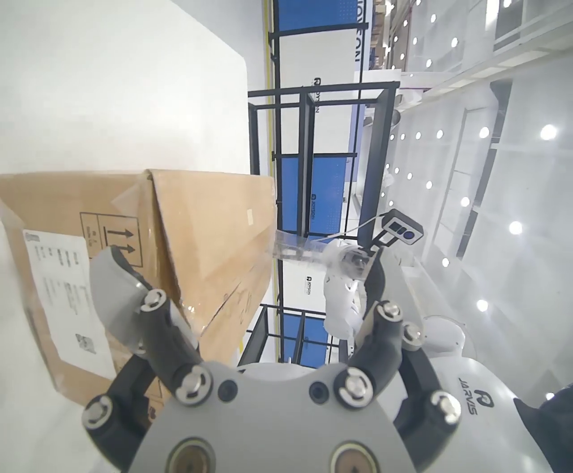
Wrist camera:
Operator: How far apart are the surface at column 134, row 401 and the surface at column 416, row 123 in real space, point to point?
Robot: 278.9 inches
Operator: How far apart are the surface at column 266, row 18 and the surface at column 484, row 411 in real space, point to point?
Robot: 137.4 inches
Operator: How far apart are the surface at column 437, row 365 and the surface at column 267, row 21 in real space, point to point?
Robot: 135.5 inches
Operator: How far back from the lens is the surface at column 134, row 401?
Robot: 2.8 inches
Operator: Camera distance of the surface at column 437, row 365?
Robot: 17.3 inches
